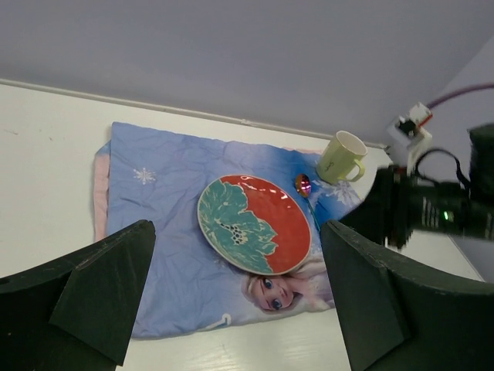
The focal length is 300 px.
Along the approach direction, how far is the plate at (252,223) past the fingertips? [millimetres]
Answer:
215 millimetres
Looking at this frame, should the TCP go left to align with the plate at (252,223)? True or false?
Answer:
False
